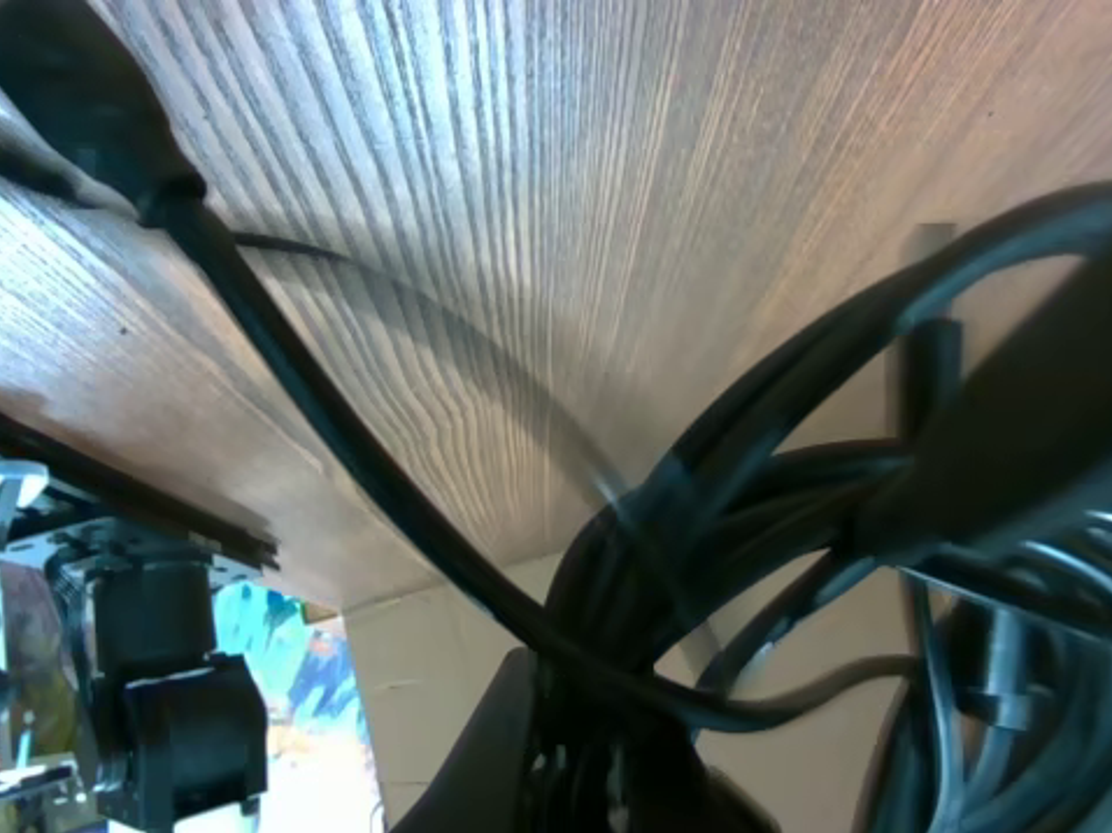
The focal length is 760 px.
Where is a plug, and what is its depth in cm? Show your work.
Location: (59, 61)
Edge pixels: (52, 142), (141, 67)
Size in the image = √((141 - 52)² + (142 - 67)²) = 116 px
Real size ≈ 2.7 cm
Distance from the camera = focal length × real size / size in the image = 760 × 2.7 / 116 = 17.7 cm
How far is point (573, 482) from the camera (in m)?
0.66
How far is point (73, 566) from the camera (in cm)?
38.6
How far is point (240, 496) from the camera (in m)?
0.46
